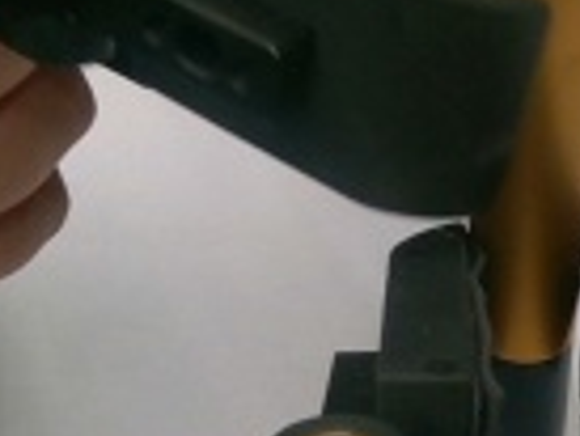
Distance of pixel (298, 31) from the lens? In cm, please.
8.5 cm.
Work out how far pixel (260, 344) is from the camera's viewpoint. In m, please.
0.256 m.
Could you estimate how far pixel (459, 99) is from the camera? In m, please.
0.081 m.
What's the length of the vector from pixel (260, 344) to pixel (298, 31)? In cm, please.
17.9 cm.
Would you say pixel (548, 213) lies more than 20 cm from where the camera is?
No.
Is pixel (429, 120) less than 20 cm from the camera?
Yes.
